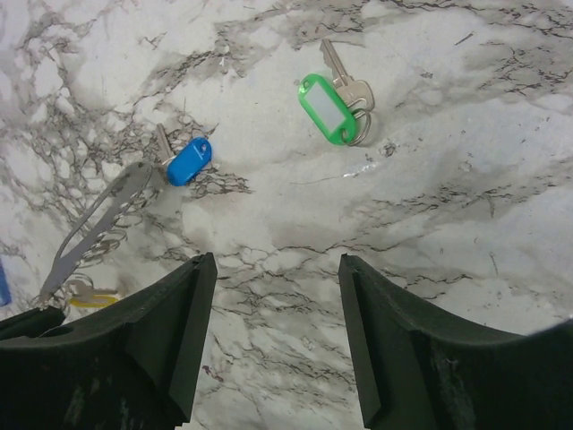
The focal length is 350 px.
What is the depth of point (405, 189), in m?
0.201
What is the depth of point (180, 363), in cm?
10.3
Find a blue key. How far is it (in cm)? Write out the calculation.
Pixel: (193, 157)
Edge pixels: (179, 152), (199, 172)
Apparent span = √((199 − 179)² + (172 − 152)²) = 28 px
Physical span ≈ 2.3 cm
Distance from the camera = focal length × physical span / apparent span = 350 × 2.3 / 28 = 28.7 cm
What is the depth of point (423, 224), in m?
0.199
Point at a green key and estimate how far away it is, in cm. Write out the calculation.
Pixel: (319, 98)
Edge pixels: (304, 79), (350, 141)
Apparent span = √((350 − 304)² + (141 − 79)²) = 77 px
Physical span ≈ 5.0 cm
Distance from the camera = focal length × physical span / apparent span = 350 × 5.0 / 77 = 22.7 cm
